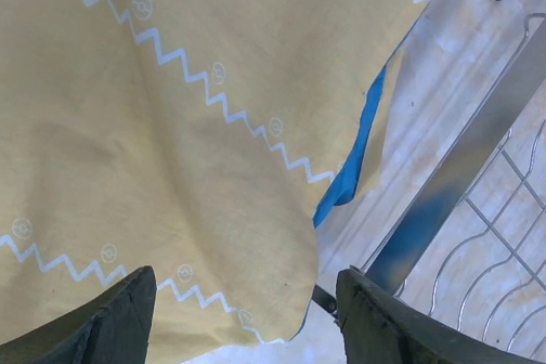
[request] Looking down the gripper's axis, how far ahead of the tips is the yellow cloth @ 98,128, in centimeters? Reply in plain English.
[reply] The forward distance from the fingertips along the tool axis to the yellow cloth @ 98,128 is 10.0 centimeters.
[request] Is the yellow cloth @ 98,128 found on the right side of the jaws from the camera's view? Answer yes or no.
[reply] no
